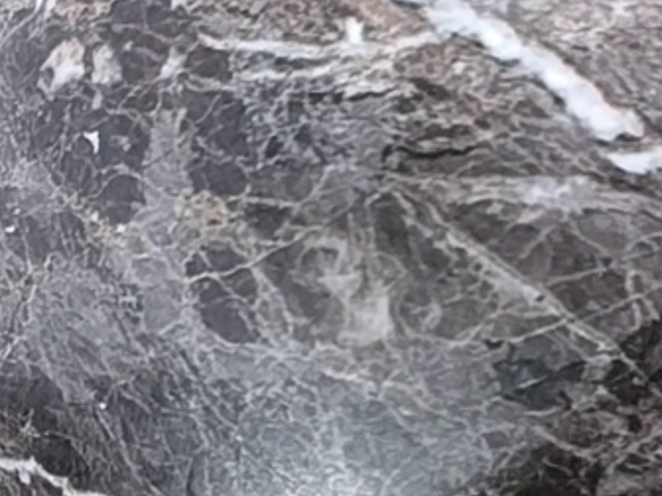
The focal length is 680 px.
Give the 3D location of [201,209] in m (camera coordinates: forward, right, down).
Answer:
(0.123, -0.024, -0.007)

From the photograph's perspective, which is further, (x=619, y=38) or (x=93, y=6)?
(x=93, y=6)

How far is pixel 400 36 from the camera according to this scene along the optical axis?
0.105 m

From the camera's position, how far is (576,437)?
9.1cm

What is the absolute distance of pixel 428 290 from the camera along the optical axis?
10.3 cm

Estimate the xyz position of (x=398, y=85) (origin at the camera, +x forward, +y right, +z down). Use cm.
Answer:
(10.5, 1.1, -2.6)

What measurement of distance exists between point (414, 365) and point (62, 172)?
0.297 feet

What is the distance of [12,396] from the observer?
15.2 centimetres

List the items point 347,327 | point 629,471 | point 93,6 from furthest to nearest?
point 93,6
point 347,327
point 629,471

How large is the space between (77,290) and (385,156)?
76mm

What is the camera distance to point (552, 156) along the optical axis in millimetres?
94

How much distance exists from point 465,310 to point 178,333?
0.185 feet

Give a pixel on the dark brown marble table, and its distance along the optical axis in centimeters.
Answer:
(556, 207), 9.3 centimeters

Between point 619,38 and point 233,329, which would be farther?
point 233,329

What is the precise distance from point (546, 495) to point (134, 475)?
0.277 ft

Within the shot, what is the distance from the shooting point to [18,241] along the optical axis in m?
0.150

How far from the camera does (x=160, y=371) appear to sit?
128 millimetres

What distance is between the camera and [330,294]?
11.1 centimetres
